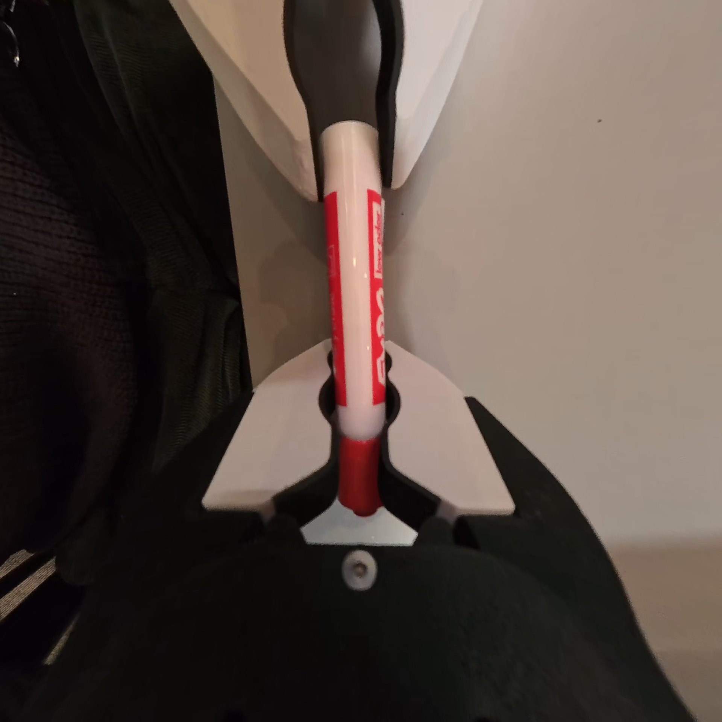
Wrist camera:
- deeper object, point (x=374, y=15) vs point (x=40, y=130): point (x=40, y=130)
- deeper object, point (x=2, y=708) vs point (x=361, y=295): point (x=2, y=708)
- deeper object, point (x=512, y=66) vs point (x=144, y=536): point (x=512, y=66)
